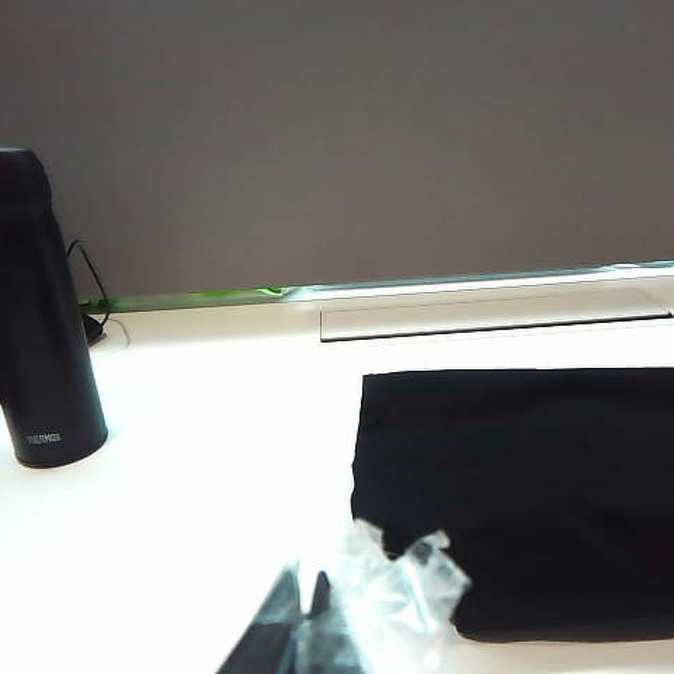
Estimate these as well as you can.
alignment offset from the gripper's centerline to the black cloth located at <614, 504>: 0.153 metres right, 0.191 metres down.
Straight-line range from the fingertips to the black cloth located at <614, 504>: 0.330 metres.
